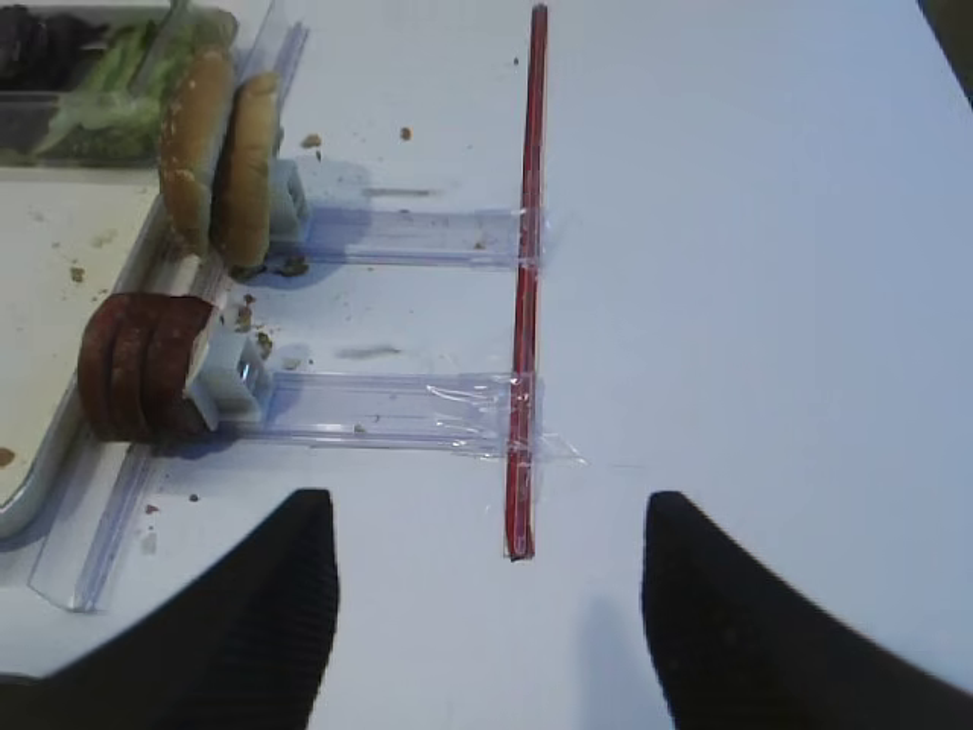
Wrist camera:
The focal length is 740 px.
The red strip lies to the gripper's right.
